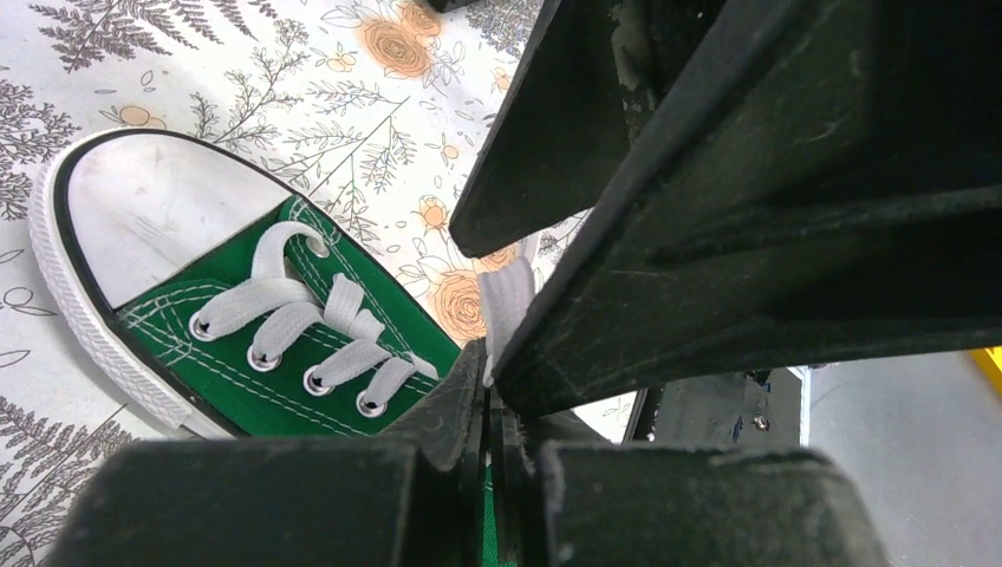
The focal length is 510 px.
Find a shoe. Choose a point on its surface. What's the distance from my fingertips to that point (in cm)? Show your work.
Where the fingertips would meet: pixel (496, 352), depth ≈ 14.9 cm
Shoe: pixel (238, 313), depth ≈ 14.7 cm
Ahead = object depth − fingertip depth = 14.7 − 14.9 = -0.2 cm
Right of the fingertips ≈ -7.5 cm
Down from the fingertips ≈ -1.1 cm
Straight-line distance = √(ahead² + right² + down²) = √((-0.2)² + (-7.5)² + (-1.1)²) = 7.6 cm
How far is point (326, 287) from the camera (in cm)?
17.1
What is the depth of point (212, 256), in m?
0.157
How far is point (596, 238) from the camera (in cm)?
7.2
